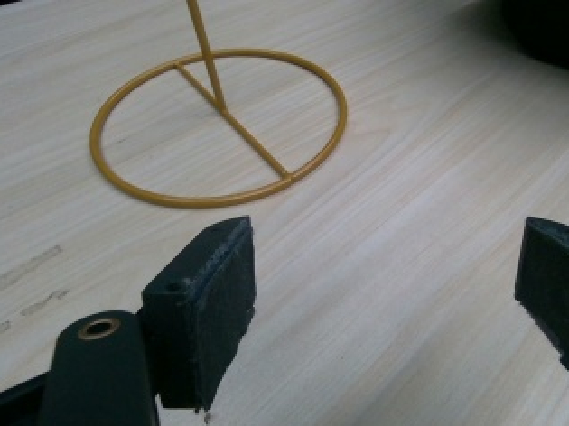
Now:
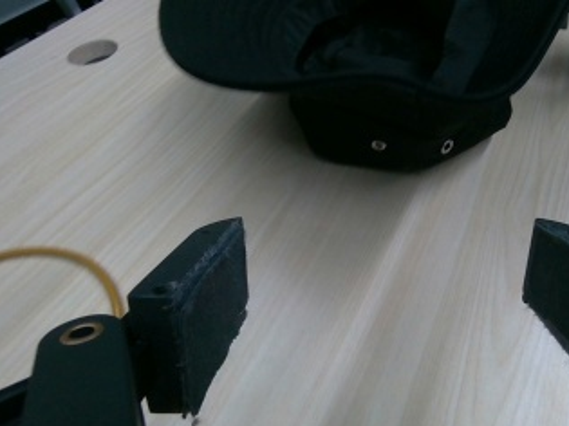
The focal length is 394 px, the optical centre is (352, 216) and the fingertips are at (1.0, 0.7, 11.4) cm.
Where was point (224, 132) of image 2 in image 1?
[431, 22]
